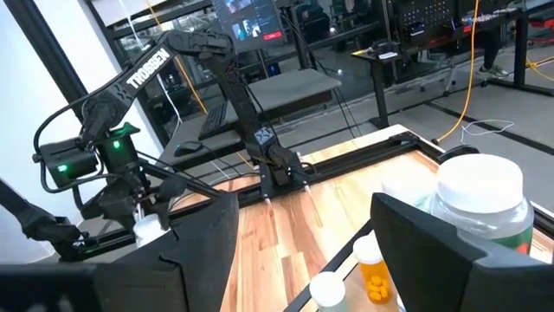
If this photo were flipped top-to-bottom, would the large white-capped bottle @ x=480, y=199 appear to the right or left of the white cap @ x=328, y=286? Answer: right
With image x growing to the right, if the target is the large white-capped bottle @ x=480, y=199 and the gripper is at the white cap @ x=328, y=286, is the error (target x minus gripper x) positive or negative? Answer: positive
